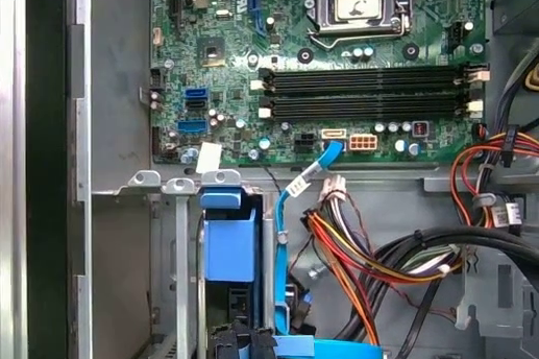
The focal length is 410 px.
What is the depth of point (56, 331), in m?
0.176
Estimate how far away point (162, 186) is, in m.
0.187
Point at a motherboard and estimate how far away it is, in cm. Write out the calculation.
Position in the image: (296, 43)
Edge pixels: (151, 50), (486, 50)
Apparent span = 486 - 151 = 335 px
Physical span ~ 25.1 cm
Depth = focal length * physical span / apparent span = 410 * 25.1 / 335 = 30.7 cm
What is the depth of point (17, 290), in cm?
37.5
